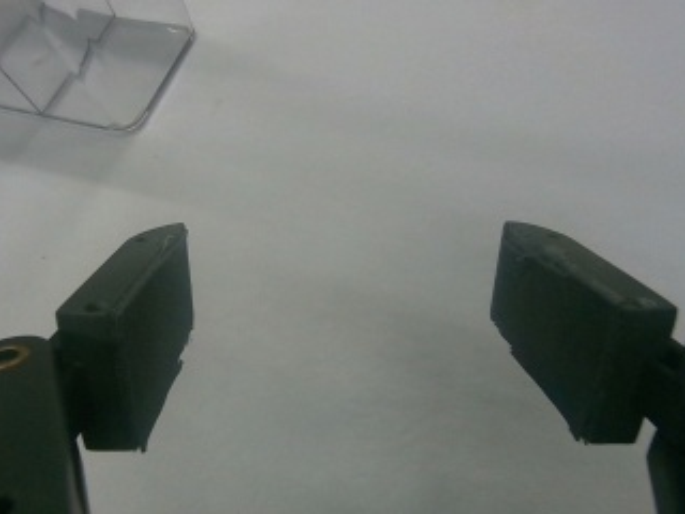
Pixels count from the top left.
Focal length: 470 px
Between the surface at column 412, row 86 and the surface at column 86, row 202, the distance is 12.3 centimetres.
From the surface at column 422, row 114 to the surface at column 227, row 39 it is 8.8 centimetres.
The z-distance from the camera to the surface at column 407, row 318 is 13.3 centimetres.
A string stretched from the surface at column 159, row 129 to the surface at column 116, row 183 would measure 2.6 centimetres.
